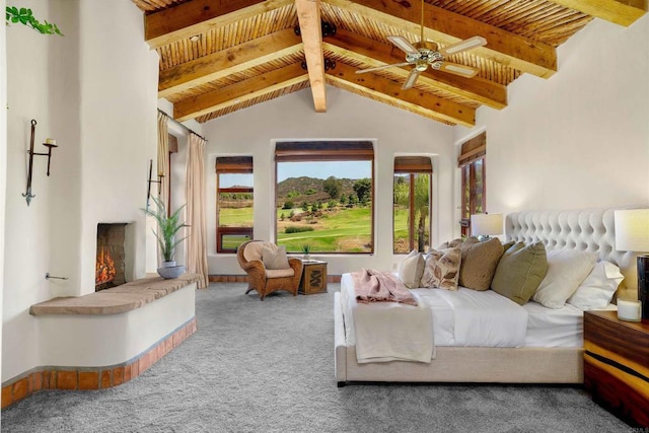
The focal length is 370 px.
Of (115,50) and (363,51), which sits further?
(363,51)

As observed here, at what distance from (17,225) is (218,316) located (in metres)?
2.40

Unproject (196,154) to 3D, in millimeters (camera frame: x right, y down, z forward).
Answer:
(-2183, -1052, 6250)

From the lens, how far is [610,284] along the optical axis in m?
2.58

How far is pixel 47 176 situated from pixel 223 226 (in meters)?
4.43

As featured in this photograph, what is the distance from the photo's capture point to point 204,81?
4.74 metres

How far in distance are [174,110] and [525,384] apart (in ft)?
18.0

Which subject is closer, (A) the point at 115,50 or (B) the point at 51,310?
(B) the point at 51,310

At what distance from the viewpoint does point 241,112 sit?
6828 millimetres

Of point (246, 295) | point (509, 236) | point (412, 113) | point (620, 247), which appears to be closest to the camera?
point (620, 247)

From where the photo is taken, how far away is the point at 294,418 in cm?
215

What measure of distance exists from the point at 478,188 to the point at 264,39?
3961mm

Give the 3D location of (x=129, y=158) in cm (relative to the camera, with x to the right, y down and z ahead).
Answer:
(-181, -54, 341)

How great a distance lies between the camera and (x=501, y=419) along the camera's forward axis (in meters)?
2.14

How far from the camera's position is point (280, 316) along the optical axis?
4.33 meters

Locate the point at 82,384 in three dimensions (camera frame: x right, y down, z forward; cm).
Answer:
(-165, 115, 250)

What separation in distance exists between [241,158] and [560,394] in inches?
235

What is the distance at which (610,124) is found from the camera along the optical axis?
2.88 metres

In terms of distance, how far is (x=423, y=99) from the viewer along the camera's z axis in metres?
5.77

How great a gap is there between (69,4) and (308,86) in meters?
4.45

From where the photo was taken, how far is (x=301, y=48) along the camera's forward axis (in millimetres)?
4836

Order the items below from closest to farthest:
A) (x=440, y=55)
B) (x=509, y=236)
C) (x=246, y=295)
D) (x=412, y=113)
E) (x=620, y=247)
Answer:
(x=620, y=247) → (x=440, y=55) → (x=509, y=236) → (x=246, y=295) → (x=412, y=113)

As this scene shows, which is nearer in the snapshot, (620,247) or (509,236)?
(620,247)
